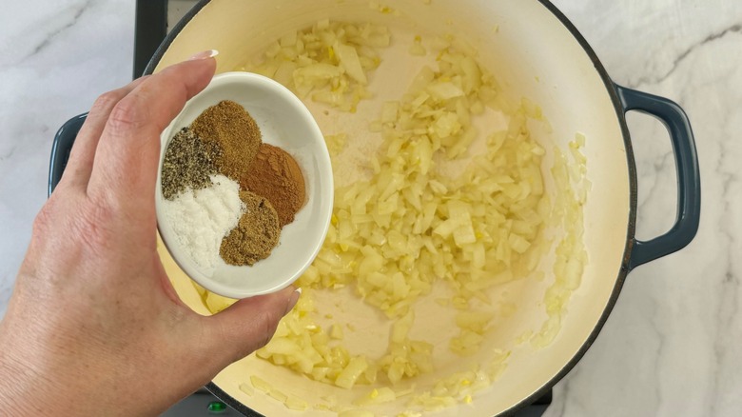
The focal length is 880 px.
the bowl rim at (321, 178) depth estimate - 16.7in
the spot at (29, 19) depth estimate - 19.3in
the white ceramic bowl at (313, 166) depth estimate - 16.8in
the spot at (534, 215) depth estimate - 19.3in
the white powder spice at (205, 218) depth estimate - 15.0in
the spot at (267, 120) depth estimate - 16.8in
